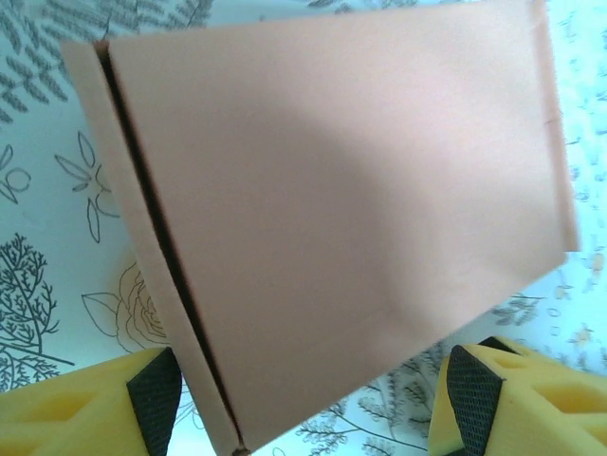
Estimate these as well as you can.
estimated depth of pixel column 303, row 223 = 97 mm.
pixel column 428, row 106 distance from lens = 114 mm.
depth to pixel column 174, row 264 = 80 mm.
d(pixel column 83, row 213, pixel column 174, row 264) = 50 mm.
pixel column 245, row 220-to-pixel column 83, row 213 depth gap = 22 mm.
real distance pixel column 84, row 147 to pixel column 245, row 220 = 60 mm.
sensor-to-pixel column 348, row 186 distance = 102 mm.
